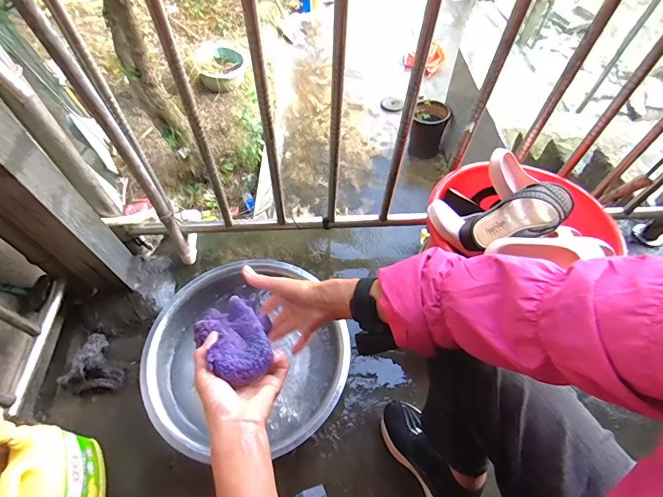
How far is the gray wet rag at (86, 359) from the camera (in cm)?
80.7
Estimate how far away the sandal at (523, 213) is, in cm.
66.5
